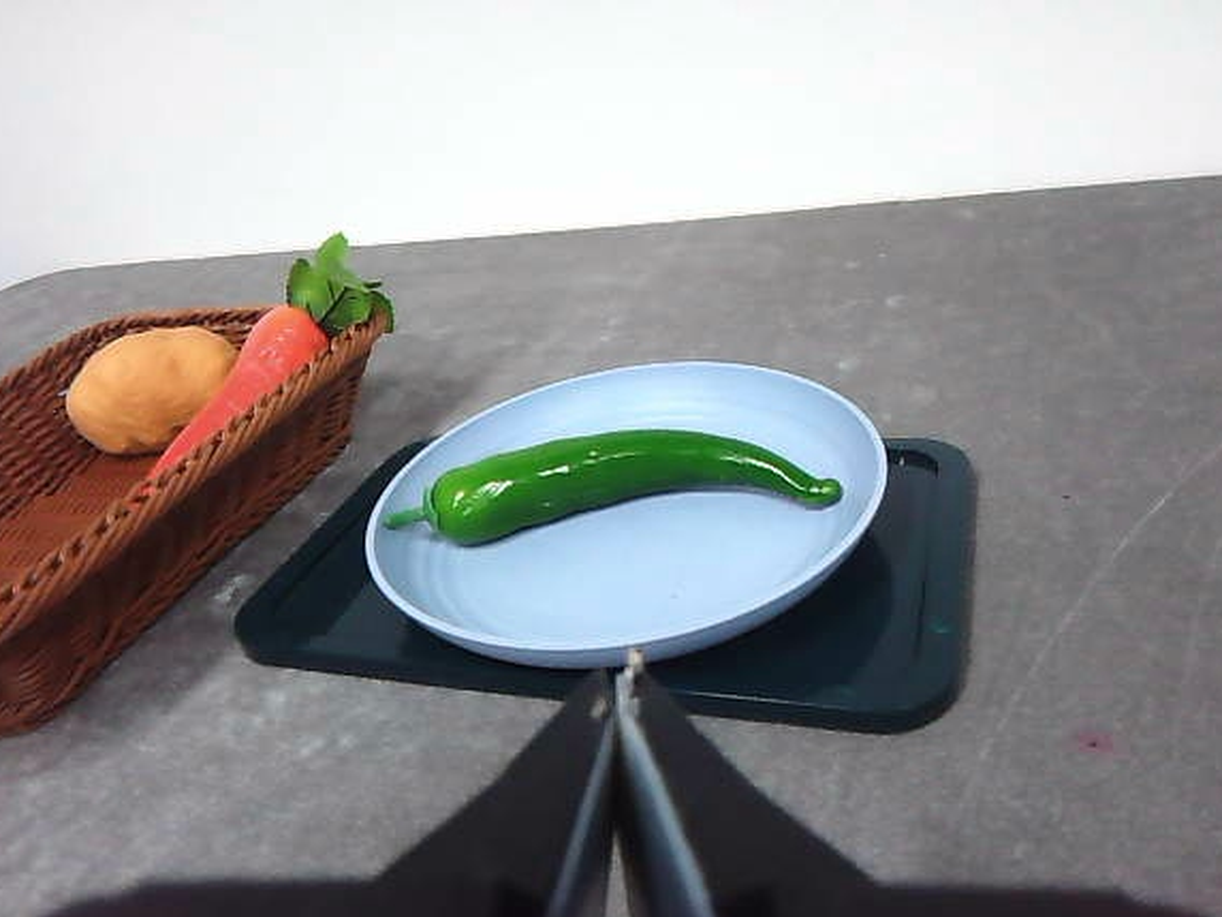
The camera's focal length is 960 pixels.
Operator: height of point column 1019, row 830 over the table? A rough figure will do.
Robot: Its height is 0.00 m.
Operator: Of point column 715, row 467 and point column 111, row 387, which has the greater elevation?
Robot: It's point column 111, row 387.
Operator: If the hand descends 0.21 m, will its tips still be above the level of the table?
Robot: No
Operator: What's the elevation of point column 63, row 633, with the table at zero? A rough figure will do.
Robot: It's 0.04 m up.
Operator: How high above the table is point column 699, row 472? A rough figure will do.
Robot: Its height is 0.02 m.
